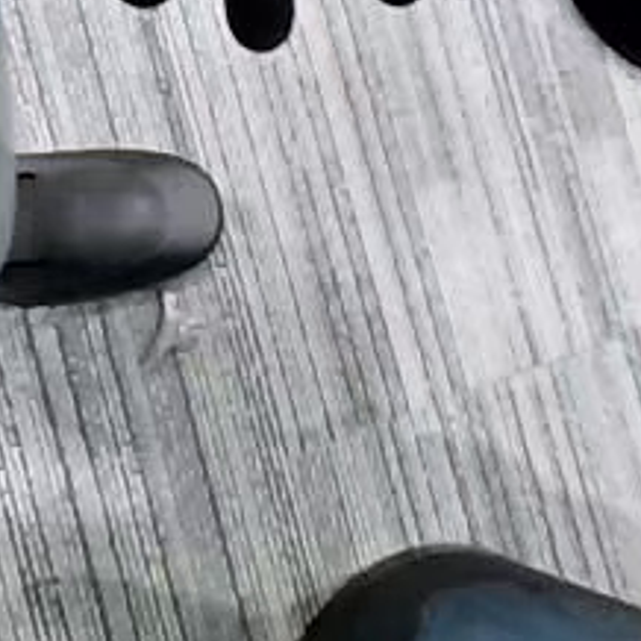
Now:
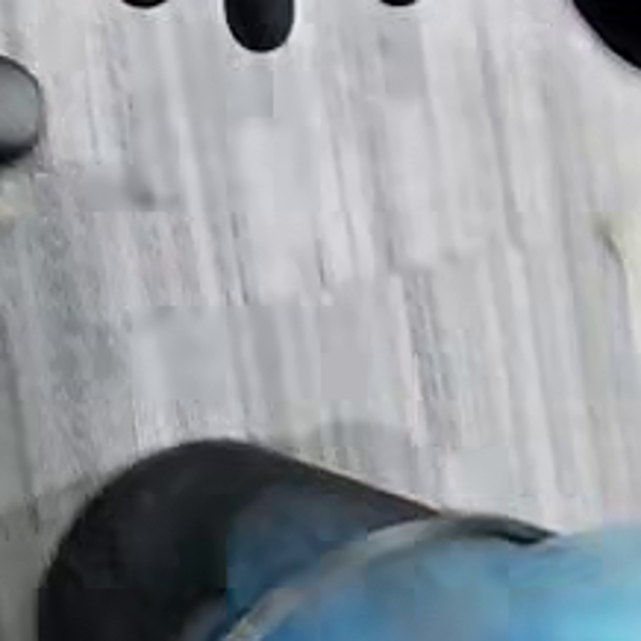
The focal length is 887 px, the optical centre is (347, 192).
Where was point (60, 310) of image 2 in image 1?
[256, 420]
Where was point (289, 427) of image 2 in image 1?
[518, 528]
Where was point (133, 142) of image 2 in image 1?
[312, 224]
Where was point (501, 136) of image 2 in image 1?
out of view
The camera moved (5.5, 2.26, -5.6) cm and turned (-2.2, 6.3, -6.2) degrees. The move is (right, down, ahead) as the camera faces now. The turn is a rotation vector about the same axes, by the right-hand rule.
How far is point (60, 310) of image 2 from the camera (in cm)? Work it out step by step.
Same point in image 1: (256, 420)
Lens distortion: small
Corrected for the turn = (256, 420) rotated by (2.2, -6.3, 6.2) degrees = (135, 371)
Disparity in x = 135 - 60 = 75 px
Pixels from centre = 135 - 347 = -212 px
Depth = (focal length * move right - pixels from centre * move ahead) / disparity = (887 * 5.5 - (-212) * (-5.6)) / 75 = (4878.5 - 1187.2) / 75 = 3691.3 / 75 = 49.2 cm
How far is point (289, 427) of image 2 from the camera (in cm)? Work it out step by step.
Same point in image 1: (518, 528)
Lens distortion: small
Corrected for the turn = (518, 528) rotated by (2.2, -6.3, 6.2) degrees = (383, 496)
Disparity in x = 383 - 289 = 94 px
Pixels from centre = 383 - 347 = 36 px
Depth = (focal length * move right - pixels from centre * move ahead) / disparity = (887 * 5.5 - 36 * (-5.6)) / 94 = (4878.5 - (-201.6)) / 94 = 5080.1 / 94 = 54.0 cm
